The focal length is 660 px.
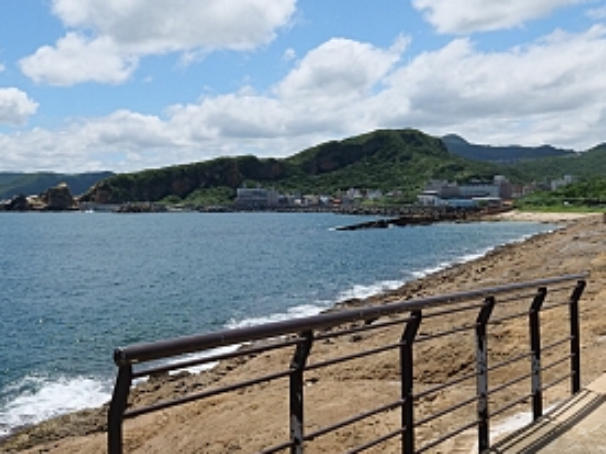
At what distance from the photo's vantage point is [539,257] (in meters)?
35.0

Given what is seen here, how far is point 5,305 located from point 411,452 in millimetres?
31376

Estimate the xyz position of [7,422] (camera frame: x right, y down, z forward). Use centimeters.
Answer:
(-696, 464, 1547)

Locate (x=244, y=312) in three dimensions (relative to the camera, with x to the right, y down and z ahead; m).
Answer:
(-2.60, 3.87, 29.30)

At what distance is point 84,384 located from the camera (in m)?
18.7

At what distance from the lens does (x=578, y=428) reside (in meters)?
5.98

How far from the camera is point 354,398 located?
8248mm

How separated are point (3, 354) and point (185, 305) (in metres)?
10.3

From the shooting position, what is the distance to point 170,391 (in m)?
16.2

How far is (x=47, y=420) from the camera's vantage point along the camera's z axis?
50.0 feet

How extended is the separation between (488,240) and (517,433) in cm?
6565

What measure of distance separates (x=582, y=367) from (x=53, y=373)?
16034 mm

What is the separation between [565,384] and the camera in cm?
785

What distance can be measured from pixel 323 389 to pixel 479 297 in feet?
14.0

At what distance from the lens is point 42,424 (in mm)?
14641

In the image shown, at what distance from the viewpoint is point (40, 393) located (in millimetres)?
17851

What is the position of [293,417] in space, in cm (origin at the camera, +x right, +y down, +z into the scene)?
(-6, 109, 371)

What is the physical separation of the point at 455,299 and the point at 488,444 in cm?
152
